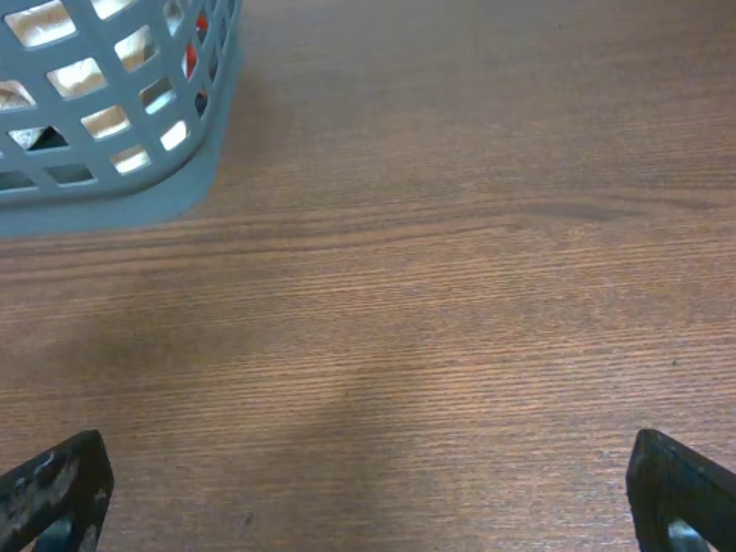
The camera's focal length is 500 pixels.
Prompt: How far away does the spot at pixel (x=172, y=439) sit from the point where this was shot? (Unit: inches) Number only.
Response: 8.3

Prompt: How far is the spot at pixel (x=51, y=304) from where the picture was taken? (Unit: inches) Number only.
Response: 10.3

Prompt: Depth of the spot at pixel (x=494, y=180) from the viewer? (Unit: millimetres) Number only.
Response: 277

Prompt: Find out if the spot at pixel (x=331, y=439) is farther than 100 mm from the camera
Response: yes

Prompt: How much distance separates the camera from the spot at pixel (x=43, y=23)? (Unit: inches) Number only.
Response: 7.4

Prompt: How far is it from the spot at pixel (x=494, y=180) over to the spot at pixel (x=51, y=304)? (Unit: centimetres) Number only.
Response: 24.7

